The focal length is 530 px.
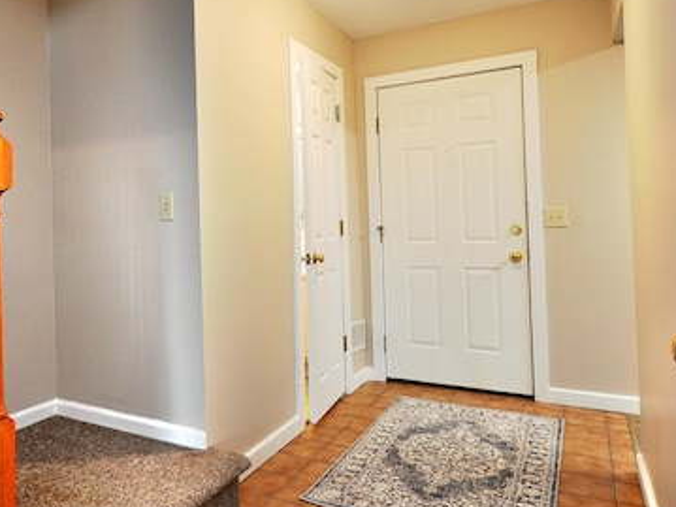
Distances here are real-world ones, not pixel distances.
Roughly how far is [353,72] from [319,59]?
0.60 metres

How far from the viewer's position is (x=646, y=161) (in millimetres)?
1897

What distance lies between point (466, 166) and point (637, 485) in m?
1.83

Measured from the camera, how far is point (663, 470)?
186 centimetres

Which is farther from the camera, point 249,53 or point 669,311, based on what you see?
point 249,53

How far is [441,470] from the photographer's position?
247 cm

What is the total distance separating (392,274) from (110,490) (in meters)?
2.30

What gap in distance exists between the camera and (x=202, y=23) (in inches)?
81.3

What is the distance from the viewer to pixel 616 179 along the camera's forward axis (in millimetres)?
3157

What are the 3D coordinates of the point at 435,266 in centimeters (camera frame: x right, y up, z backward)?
(61, -7, -357)

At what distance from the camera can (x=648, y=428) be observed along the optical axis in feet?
7.25

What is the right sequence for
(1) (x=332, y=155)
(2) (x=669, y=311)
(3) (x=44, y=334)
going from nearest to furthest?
1. (2) (x=669, y=311)
2. (3) (x=44, y=334)
3. (1) (x=332, y=155)

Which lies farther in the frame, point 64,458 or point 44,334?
point 44,334

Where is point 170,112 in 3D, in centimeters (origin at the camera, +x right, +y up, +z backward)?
(-71, 60, -211)

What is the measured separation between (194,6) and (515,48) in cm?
206

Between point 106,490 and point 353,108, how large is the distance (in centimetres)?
272

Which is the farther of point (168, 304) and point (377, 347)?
point (377, 347)

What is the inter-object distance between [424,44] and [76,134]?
227cm

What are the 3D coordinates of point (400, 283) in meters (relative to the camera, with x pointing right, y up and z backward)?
(0.39, -0.19, -3.67)

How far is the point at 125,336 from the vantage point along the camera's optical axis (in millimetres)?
2299

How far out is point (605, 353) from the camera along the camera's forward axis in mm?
3261

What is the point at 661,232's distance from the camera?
5.55 ft

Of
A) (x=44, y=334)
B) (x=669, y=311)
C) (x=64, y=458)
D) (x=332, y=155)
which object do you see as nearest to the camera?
(x=669, y=311)
